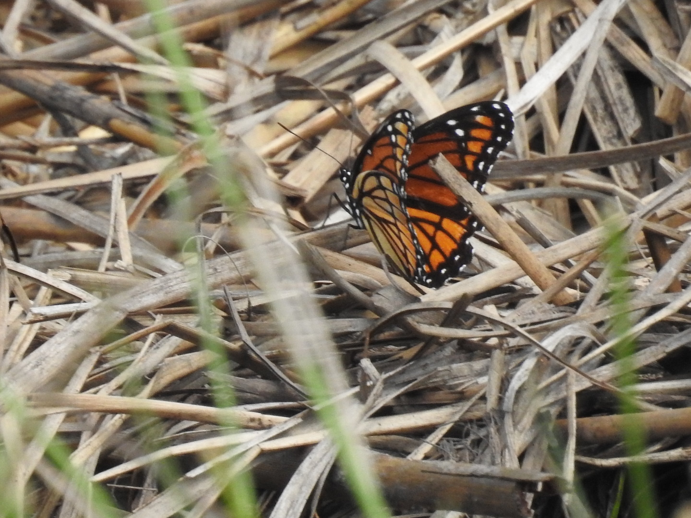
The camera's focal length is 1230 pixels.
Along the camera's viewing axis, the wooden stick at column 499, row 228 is 10 in out.
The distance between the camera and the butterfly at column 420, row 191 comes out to 12 in.
